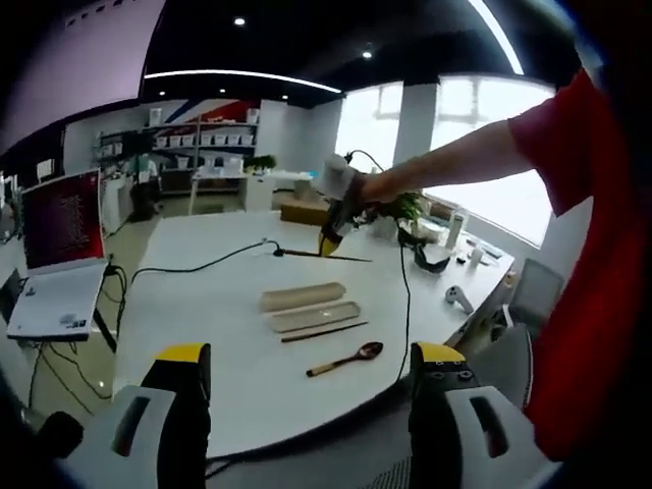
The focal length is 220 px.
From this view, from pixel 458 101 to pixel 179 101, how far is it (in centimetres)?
643.3

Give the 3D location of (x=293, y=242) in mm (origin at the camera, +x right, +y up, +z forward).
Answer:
(-113, 17, 933)

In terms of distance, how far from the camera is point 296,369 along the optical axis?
14.74 inches

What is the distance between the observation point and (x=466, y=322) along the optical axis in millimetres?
561

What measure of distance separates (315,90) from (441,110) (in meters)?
3.952

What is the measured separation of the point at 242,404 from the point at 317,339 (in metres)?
0.226

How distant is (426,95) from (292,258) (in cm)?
325.3

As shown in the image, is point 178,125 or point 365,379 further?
point 178,125

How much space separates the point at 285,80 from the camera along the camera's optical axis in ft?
14.098

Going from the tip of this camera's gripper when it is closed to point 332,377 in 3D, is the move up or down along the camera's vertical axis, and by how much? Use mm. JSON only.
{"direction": "down", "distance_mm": 205}

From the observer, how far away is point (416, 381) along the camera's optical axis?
0.077 meters

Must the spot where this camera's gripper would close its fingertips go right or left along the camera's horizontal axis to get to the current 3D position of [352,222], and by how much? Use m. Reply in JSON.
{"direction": "right", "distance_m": 0.064}

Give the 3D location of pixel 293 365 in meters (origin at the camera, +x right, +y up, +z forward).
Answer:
(-0.052, -0.236, 0.382)

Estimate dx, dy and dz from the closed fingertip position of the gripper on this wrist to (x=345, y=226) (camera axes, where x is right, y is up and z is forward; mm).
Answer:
(51, 88, 272)

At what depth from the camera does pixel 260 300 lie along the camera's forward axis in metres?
0.556

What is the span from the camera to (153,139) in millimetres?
2820

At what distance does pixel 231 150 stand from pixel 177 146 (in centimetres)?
154.9

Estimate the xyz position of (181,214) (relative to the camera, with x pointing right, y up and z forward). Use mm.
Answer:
(-2569, 604, 3390)

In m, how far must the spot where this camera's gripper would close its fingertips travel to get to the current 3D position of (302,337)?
0.367

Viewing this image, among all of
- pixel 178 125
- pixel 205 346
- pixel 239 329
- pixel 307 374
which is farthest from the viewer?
pixel 178 125

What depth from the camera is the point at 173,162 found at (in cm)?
439.2

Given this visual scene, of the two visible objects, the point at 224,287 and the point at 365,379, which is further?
the point at 224,287

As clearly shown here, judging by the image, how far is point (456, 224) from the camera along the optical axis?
1151 millimetres

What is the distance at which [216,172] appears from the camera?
300.4 cm

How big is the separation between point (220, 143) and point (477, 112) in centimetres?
560.0

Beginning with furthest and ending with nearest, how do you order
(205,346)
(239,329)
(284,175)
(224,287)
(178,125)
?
(178,125)
(284,175)
(224,287)
(239,329)
(205,346)
